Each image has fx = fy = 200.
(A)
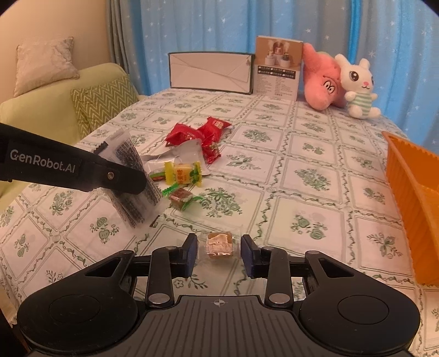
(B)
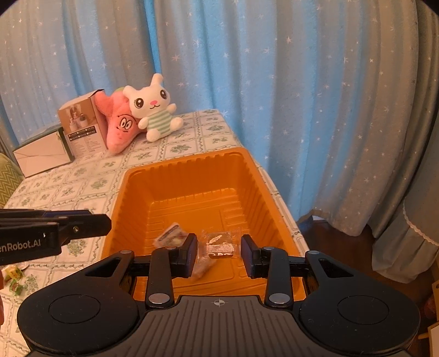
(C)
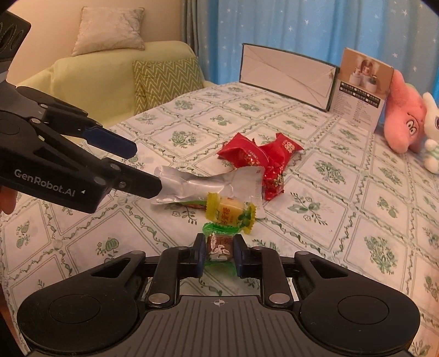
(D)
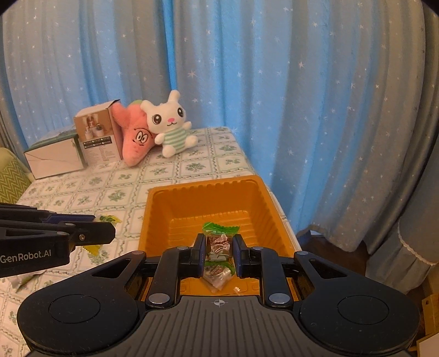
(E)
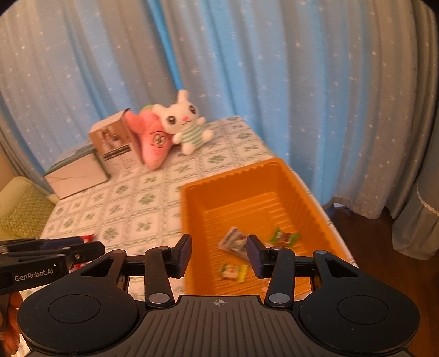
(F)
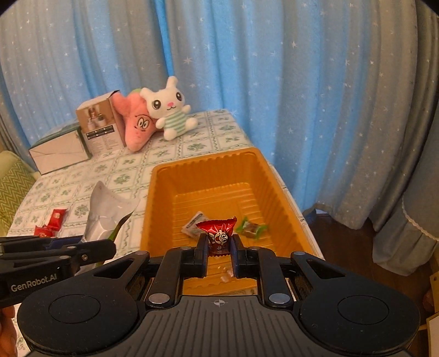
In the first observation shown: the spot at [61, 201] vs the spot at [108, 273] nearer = the spot at [108, 273]
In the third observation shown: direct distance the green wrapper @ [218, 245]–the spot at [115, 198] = 138 mm
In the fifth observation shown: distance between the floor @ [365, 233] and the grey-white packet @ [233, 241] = 1125 mm
